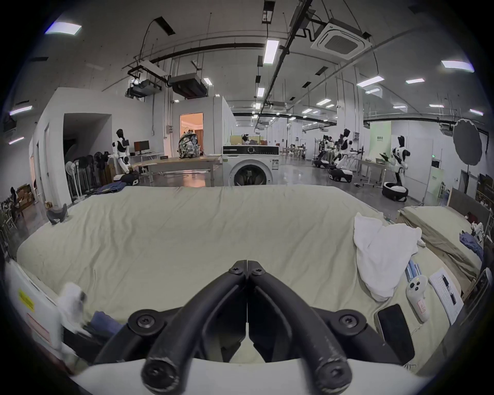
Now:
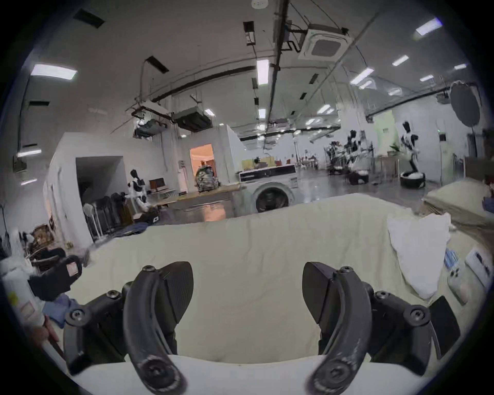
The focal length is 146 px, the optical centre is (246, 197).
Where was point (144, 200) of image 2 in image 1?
[126, 162]
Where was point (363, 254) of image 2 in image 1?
[322, 240]
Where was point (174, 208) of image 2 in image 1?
[155, 172]
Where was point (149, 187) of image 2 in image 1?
[133, 149]
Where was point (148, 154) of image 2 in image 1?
[138, 115]
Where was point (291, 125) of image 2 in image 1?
[288, 110]
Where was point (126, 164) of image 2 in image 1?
[113, 123]
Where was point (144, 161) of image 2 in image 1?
[133, 122]
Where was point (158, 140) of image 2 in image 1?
[149, 102]
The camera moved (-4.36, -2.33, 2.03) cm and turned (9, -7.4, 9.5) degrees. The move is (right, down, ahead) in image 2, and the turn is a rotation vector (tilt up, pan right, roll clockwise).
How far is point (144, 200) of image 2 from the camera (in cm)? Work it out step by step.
Same point in image 1: (126, 162)
Lens distortion: too large to triangulate
Depth ~ 331.1 cm
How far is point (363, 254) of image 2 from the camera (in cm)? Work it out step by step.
Same point in image 1: (322, 240)
Lens distortion: too large to triangulate
Depth ~ 33.7 cm
